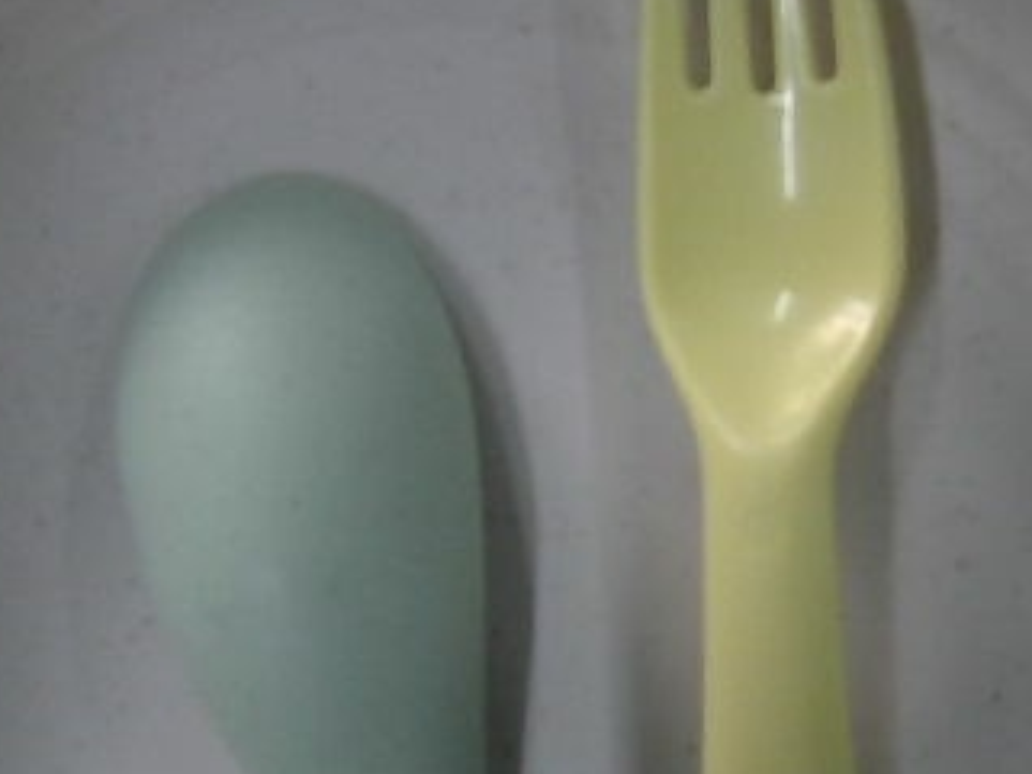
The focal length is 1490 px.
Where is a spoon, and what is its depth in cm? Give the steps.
Position in the image: (297, 444)
Endpoints: (185, 658), (479, 627)
Apparent size = √((479 − 185)² + (658 − 627)²) = 296 px
True size ≈ 2.8 cm
Distance from the camera = focal length × true size ÷ apparent size = 1490 × 2.8 ÷ 296 = 14.1 cm
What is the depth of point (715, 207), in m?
0.143
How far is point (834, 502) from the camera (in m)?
0.145
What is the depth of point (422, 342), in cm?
14.3
